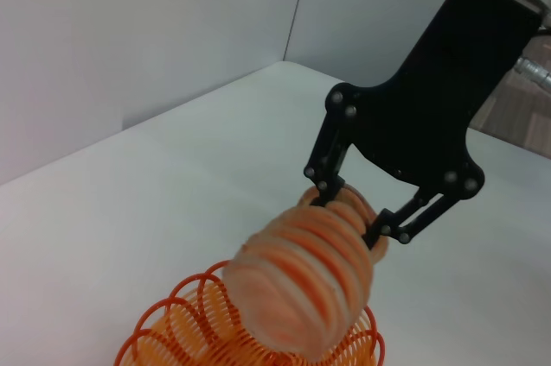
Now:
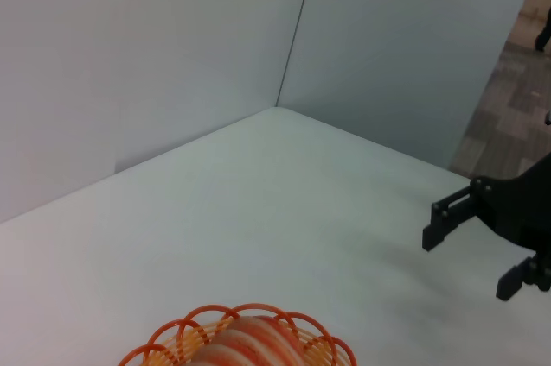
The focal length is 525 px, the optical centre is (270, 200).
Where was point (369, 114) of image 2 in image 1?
[379, 67]
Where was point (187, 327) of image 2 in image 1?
[208, 281]
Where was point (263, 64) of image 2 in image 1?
[269, 16]
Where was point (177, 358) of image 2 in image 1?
[198, 312]
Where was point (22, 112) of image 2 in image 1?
[27, 67]
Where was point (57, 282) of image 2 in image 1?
[72, 240]
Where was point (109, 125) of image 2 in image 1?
[116, 81]
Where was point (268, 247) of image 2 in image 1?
[281, 203]
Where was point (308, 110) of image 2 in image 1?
[316, 64]
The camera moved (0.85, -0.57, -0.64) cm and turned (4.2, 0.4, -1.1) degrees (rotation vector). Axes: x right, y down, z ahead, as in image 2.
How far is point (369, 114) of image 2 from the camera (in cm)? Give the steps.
Same point in image 1: (379, 67)
Lens distortion: small
With the camera's turn undone = (379, 67) rotated by (-4.2, -0.4, 1.1) degrees = (376, 109)
Disparity in x = 376 − 369 = 7 px, too small to triangulate
Estimated depth ≈ 82.5 cm
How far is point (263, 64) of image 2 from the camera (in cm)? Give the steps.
Same point in image 1: (269, 16)
Lens distortion: small
With the camera's turn undone = (269, 16) rotated by (-4.2, -0.4, 1.1) degrees = (268, 58)
Disparity in y = 58 − 64 = -6 px, too small to triangulate
Estimated depth ≈ 76.6 cm
